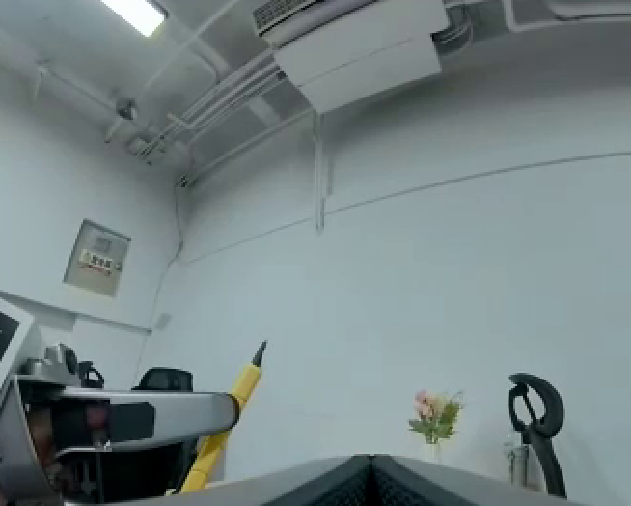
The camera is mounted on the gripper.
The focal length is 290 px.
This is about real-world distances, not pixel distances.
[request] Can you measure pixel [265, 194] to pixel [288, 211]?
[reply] approx. 0.40 m
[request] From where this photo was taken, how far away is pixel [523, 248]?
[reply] approx. 1.06 m
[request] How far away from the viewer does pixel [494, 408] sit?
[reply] approx. 0.85 m
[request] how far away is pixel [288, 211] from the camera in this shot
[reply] approx. 2.09 m
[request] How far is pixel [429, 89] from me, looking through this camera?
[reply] approx. 1.88 m
